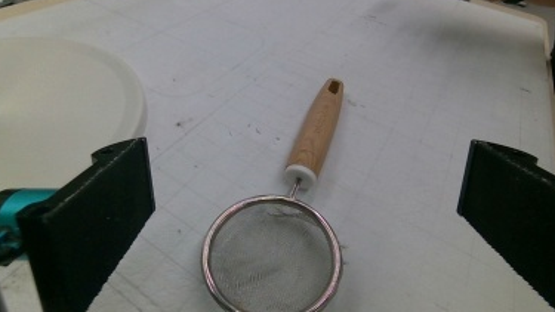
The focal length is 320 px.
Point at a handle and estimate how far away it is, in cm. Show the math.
Location: (310, 151)
Edges: (302, 127), (331, 138)
Apparent size = √((331 - 302)² + (138 - 127)²) = 31 px
True size ≈ 2.2 cm
Distance from the camera = focal length · true size / apparent size = 320 · 2.2 / 31 = 22.7 cm
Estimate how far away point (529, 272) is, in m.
0.072
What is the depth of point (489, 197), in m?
0.084
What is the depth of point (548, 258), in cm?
6.8
